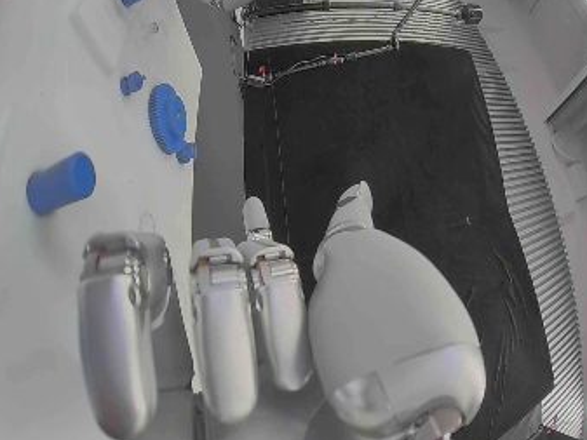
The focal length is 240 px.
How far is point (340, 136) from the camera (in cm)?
100.3
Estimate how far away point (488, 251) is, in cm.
98.6
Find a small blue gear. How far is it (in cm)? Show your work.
Pixel: (168, 119)
Edge pixels: (167, 84), (167, 152)
Size in pixels = 152 - 84 = 68 px
True size ≈ 6.0 cm
Depth = focal length * true size / size in pixels = 240 * 6.0 / 68 = 21.2 cm
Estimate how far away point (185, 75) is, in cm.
27.0
